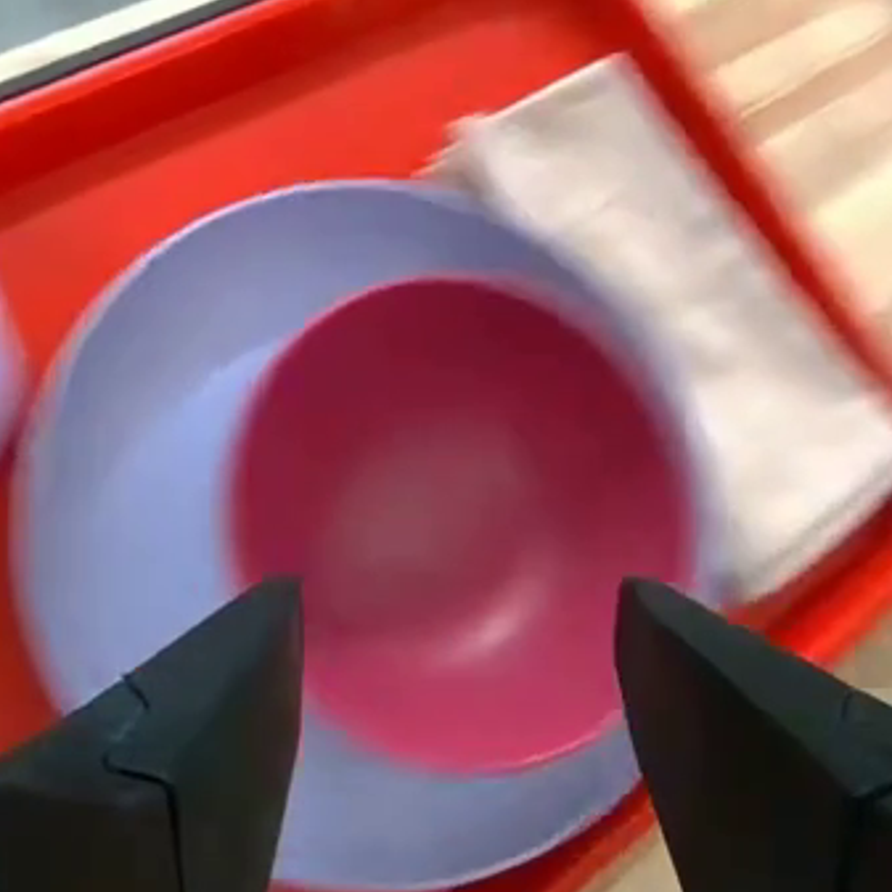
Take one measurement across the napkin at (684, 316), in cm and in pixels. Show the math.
True size: about 23.3 cm
Edge pixels: (525, 98), (843, 535)
Size in pixels = sqrt((843 - 525)^2 + (535 - 98)^2) = 540 px
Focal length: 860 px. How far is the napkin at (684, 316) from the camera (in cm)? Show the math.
Distance = focal length * true size / size in pixels = 860 * 23.3 / 540 = 37.1 cm
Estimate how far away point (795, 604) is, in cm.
37.2
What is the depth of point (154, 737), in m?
0.065
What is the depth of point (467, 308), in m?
0.272
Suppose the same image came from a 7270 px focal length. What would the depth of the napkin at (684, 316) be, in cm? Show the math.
Distance = focal length * true size / size in pixels = 7270 * 23.3 / 540 = 313.7 cm
